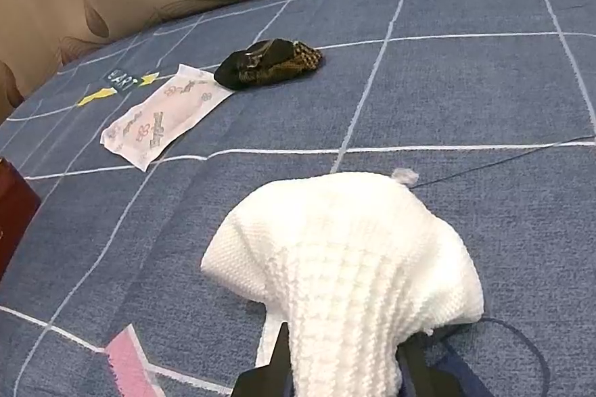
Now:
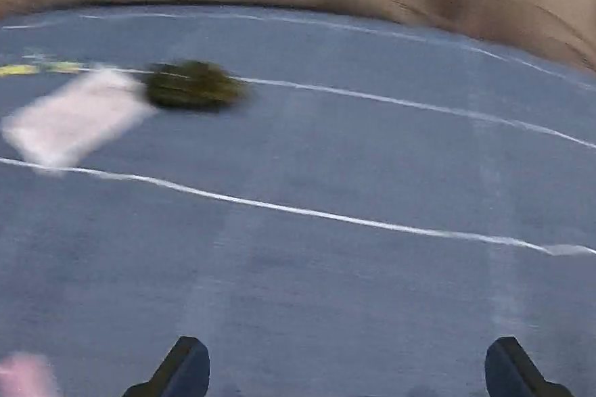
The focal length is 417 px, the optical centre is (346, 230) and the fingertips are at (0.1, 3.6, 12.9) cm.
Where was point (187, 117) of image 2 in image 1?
[271, 91]
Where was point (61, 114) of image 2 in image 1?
[149, 117]
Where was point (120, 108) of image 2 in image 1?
[204, 98]
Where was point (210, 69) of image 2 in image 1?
[287, 45]
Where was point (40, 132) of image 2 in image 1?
[131, 138]
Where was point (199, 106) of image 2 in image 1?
[281, 80]
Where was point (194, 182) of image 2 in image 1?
[284, 144]
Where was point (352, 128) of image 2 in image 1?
[432, 68]
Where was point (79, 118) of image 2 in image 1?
[166, 116]
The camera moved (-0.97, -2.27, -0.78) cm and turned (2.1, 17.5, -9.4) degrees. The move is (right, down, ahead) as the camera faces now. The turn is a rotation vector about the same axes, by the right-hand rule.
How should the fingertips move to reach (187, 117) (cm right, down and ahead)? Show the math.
Match in image 1: (271, 91)
Lens distortion: significant, but it mostly cancels in the depth
Without the rotation = (271, 91) rotated by (-2.1, -17.5, 9.4) degrees = (156, 73)
Parallax in y = 73 - 117 = -44 px
Pixels from centre = 73 - 230 = -157 px
Depth = (focal length · move down - pixels from centre · move ahead) / parallax = (417 · (-2.27) - (-157) · (-0.78)) / (-44) = (-946.59 - 122.46) / (-44) = -1069.05 / (-44) = 24.3 cm
Right of the camera ≈ -10.1 cm
Down from the camera ≈ -7.2 cm
From the fingertips = (right, down, depth) - fingertips = (-10.1, -7.2, 24.3) - (0.1, 3.6, 12.9) = (-10.2, -10.8, 11.4) cm
Is that point where the fingertips would close? no
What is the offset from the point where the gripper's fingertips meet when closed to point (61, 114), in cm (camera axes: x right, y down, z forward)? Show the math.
Match in image 1: (149, 117)
Lens distortion: too large to triangulate
Estimated depth ≈ 23.2 cm
Right of the camera ≈ -19.7 cm
Down from the camera ≈ -8.1 cm
From the fingertips = (right, down, depth) - fingertips = (-19.7, -8.1, 23.2) - (0.1, 3.6, 12.9) = (-19.8, -11.7, 10.3) cm
Is that point where the fingertips would close? no
